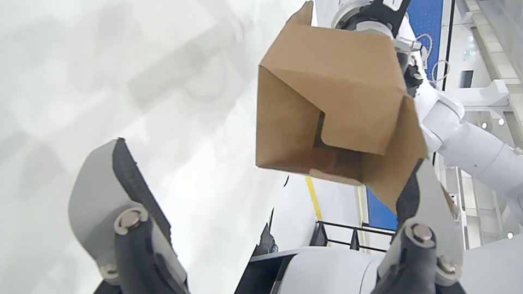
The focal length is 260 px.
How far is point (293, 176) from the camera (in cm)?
207.7
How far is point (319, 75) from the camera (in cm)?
14.3
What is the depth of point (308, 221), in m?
2.421
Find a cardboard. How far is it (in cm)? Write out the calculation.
Pixel: (336, 111)
Edges: (258, 75), (420, 129)
Apparent size = sqrt((420 - 258)**2 + (129 - 75)**2) = 171 px
Physical size ~ 9.1 cm
Depth = focal length * physical size / apparent size = 260 * 9.1 / 171 = 13.8 cm
